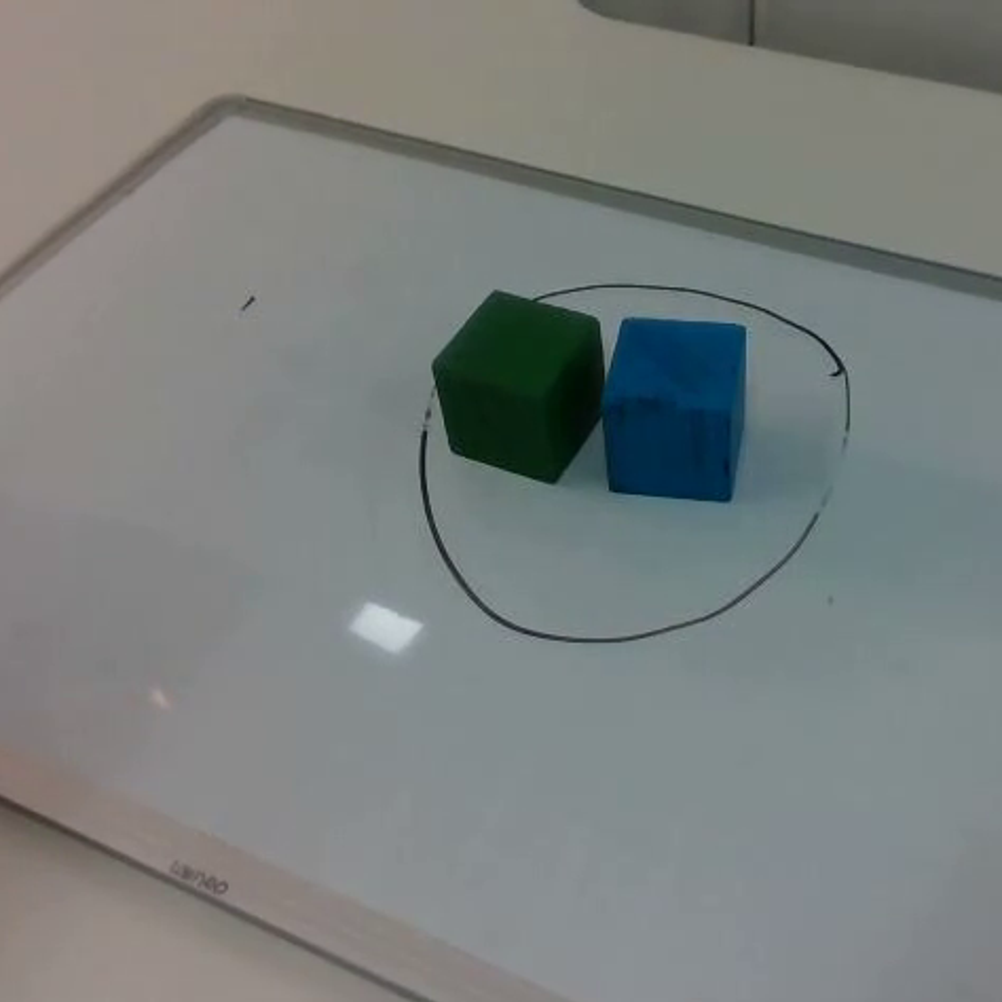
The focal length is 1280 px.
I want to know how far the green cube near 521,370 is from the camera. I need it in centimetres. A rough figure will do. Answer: 49 centimetres.
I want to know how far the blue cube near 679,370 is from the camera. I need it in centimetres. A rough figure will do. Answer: 48 centimetres.
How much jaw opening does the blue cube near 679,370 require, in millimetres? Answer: 54 millimetres.
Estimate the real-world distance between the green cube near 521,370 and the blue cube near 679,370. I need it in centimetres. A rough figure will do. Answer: 6 centimetres.
